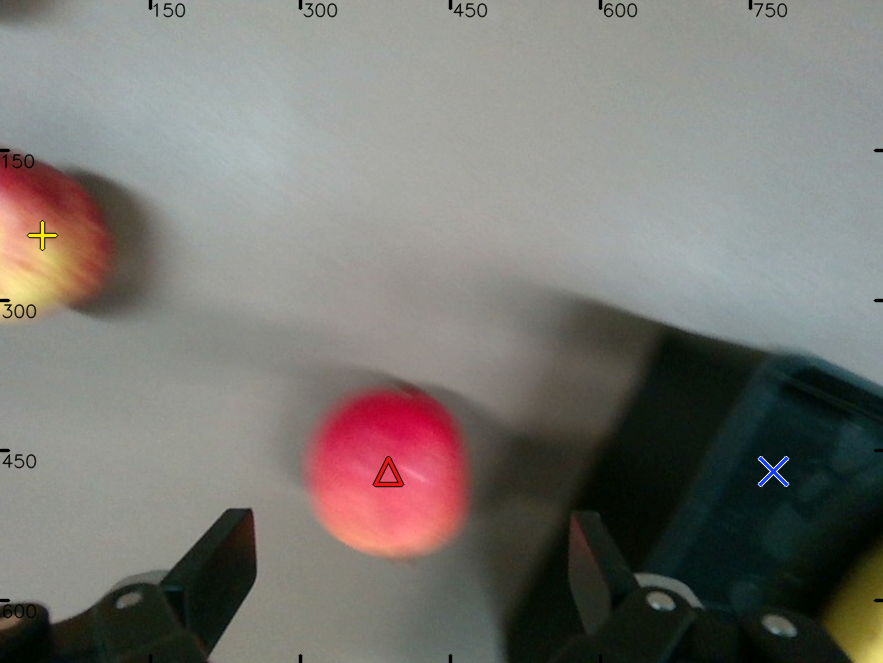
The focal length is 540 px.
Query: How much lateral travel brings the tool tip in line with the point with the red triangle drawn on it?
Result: 0.015 m left.
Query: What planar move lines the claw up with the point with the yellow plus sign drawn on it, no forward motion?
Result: 0.154 m left, 0.099 m up.
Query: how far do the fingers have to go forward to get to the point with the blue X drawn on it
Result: 0.146 m.
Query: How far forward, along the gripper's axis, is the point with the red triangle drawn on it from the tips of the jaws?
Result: 0.067 m.
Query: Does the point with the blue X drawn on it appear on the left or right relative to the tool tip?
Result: Right.
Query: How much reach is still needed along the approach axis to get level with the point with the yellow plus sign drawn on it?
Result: 0.060 m.
